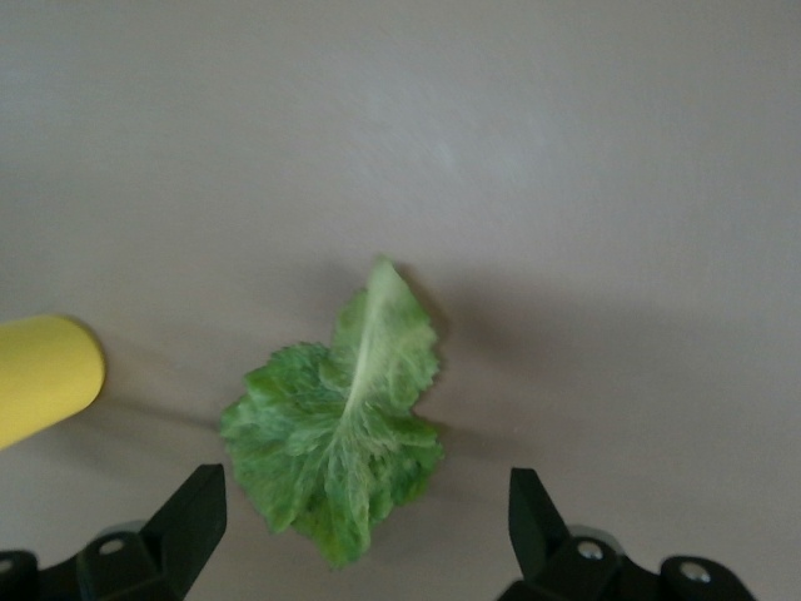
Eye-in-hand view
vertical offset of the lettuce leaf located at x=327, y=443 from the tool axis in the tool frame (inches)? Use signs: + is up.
-1.1
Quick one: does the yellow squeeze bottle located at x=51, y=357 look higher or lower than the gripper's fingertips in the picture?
higher
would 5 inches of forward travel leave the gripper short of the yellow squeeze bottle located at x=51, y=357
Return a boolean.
false
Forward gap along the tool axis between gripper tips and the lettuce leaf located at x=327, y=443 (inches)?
3.7
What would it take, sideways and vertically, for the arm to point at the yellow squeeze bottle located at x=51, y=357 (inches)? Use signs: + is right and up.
-7.0, 0.8
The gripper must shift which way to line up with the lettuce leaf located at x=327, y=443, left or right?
left
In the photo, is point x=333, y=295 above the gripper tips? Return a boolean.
true
